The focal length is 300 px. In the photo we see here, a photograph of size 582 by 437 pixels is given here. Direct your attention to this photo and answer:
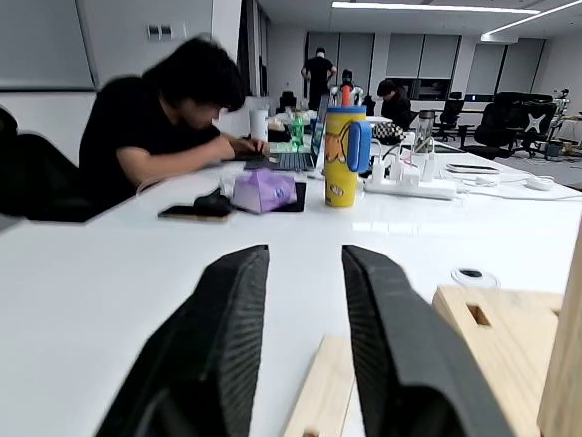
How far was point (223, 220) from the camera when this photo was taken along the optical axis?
1.927ft

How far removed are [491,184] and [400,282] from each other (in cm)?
95.6

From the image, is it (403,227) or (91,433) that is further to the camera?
(403,227)

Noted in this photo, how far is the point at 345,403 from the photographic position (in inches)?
8.39

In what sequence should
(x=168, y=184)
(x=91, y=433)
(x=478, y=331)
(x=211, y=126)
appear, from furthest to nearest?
(x=211, y=126)
(x=168, y=184)
(x=478, y=331)
(x=91, y=433)

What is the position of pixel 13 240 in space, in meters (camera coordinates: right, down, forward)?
(-0.450, 0.036, 0.505)

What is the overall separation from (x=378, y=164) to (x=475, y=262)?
407 mm

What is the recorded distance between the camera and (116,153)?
0.900 m

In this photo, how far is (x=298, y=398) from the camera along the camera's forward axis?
23.7 cm

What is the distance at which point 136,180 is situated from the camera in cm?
87.0

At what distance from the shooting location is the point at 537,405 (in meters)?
0.201

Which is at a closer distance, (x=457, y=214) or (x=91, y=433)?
(x=91, y=433)

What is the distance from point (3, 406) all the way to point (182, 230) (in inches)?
13.57

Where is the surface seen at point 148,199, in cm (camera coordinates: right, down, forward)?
(-32.8, -4.3, 71.4)

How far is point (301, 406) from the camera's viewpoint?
21.2 centimetres

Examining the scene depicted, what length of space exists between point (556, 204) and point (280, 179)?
650 mm

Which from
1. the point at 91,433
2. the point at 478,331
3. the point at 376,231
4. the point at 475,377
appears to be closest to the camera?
the point at 475,377

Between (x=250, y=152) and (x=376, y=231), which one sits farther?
(x=250, y=152)

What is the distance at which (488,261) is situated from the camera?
44.3 centimetres

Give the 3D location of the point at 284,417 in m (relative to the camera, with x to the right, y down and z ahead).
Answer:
(-0.005, 0.150, 0.223)

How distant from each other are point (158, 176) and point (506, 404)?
0.897 meters

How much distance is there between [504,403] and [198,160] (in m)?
0.931

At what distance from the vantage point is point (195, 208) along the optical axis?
637 millimetres
